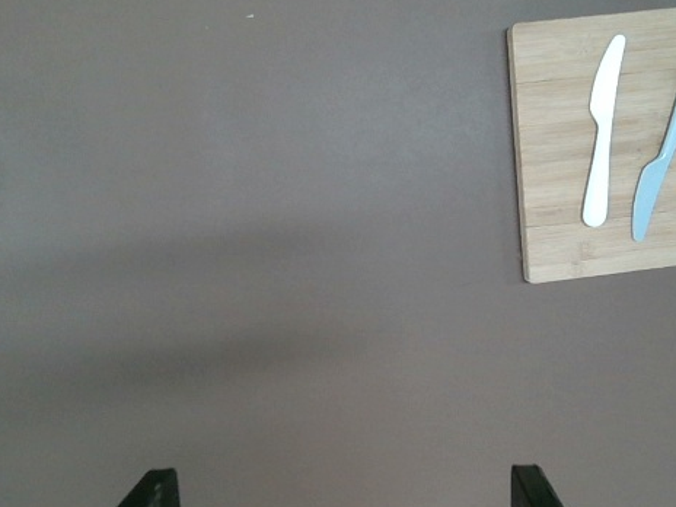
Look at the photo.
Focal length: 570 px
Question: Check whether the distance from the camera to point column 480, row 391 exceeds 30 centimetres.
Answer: Yes

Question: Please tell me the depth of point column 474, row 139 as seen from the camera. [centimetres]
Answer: 52.1 centimetres

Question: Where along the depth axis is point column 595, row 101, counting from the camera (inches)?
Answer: 19.7 inches

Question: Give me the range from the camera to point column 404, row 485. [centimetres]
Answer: 57.0 centimetres

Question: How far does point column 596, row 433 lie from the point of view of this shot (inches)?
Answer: 22.1 inches

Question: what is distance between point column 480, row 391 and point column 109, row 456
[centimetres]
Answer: 37.2 centimetres

